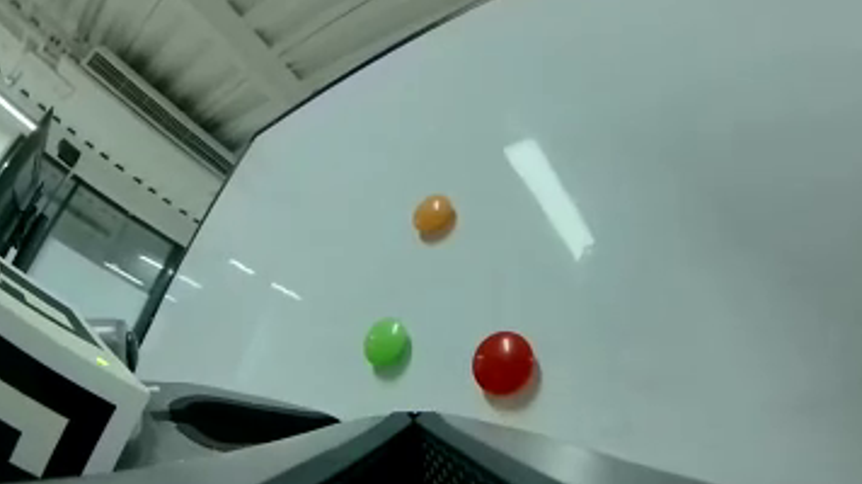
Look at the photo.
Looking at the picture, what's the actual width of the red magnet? 2.8 centimetres.
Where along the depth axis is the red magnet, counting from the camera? 15.8 centimetres.
